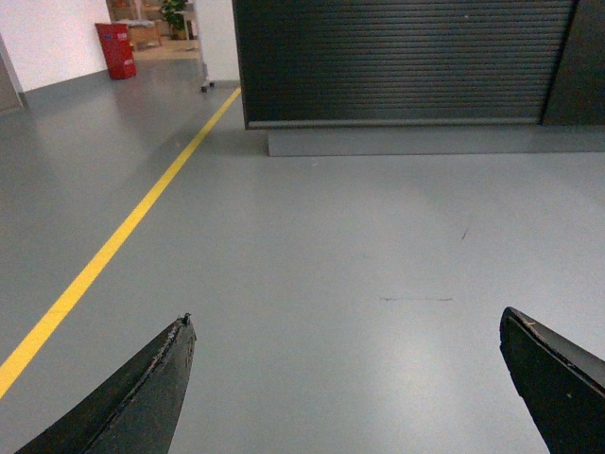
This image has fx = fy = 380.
### Is the point at (137, 229) farther from the camera than the point at (182, 343)?
[A] Yes [B] No
[A]

### What's the distance to the point at (136, 376) from the camera position?
[A] 3.9 cm [B] 7.6 cm
[B]

### The point at (507, 49) is how far from the camera?
[A] 1126.5 cm [B] 154.2 cm [C] 580.5 cm [D] 299.2 cm
[B]

### I'd like to know which is nearer the camera: the point at (534, 335) or the point at (486, 102).
[A] the point at (486, 102) [B] the point at (534, 335)
[B]

### Can you tell how far the point at (562, 399) is from the camera?
[A] 7.8 cm [B] 5.5 cm
[A]

### Distance, the point at (486, 102) to the point at (136, 376)?
[A] 93.0 cm [B] 186.1 cm
[B]

